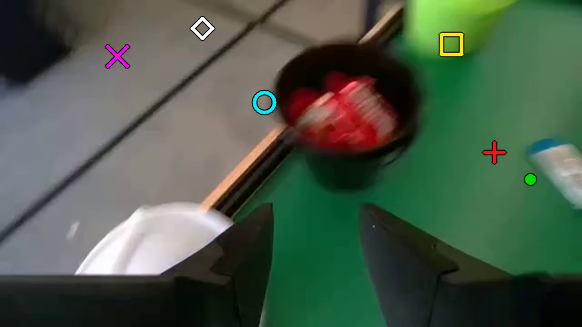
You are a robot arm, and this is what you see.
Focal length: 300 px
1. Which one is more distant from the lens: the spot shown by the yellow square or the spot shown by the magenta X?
spot shown by the magenta X
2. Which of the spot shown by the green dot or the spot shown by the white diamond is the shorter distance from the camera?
spot shown by the green dot
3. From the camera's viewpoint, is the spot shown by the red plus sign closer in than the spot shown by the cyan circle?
yes
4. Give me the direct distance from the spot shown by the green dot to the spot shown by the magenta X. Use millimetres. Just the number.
2446
